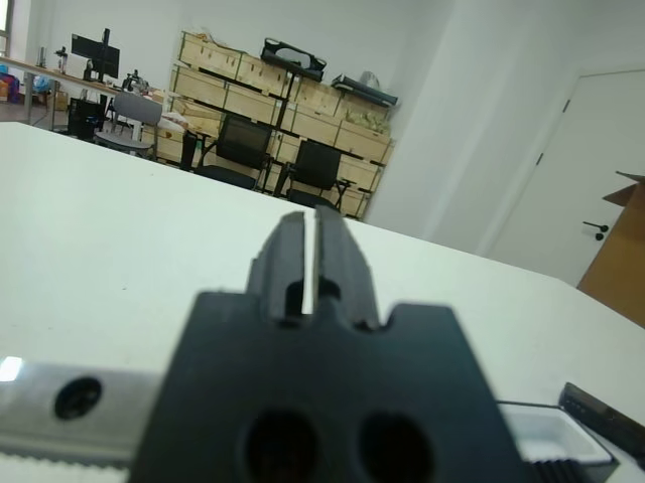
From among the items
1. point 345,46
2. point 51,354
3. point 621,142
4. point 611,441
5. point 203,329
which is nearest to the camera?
point 203,329

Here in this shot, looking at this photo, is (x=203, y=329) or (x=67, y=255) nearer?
(x=203, y=329)

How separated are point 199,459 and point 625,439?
360 millimetres

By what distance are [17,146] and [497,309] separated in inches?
31.06

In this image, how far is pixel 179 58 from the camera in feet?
9.14

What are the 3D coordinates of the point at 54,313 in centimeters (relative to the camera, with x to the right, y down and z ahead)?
(-16.0, 4.4, 18.6)

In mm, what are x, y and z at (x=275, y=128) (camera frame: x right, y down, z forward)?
(-312, -1126, 2896)

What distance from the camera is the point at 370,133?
9.064ft

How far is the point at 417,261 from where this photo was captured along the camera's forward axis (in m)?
0.56

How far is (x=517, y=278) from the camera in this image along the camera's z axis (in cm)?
67.6

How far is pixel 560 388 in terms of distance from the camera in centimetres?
29.6

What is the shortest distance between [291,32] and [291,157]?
1154mm

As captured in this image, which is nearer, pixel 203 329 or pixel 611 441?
pixel 203 329

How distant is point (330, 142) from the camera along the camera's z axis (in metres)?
2.87

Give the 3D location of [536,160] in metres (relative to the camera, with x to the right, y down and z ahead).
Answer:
(1.725, -0.627, 2.220)

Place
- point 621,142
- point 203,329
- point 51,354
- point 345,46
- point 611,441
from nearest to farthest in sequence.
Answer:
point 203,329 < point 51,354 < point 611,441 < point 621,142 < point 345,46

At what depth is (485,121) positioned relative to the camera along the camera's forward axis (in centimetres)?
231.4

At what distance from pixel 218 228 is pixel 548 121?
277.0 cm

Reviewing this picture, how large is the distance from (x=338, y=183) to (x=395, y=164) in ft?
1.80

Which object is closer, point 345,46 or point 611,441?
point 611,441

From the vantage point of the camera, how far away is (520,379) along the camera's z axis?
0.29 meters

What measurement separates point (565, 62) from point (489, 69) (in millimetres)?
537

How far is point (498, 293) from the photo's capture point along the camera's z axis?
1.732 feet
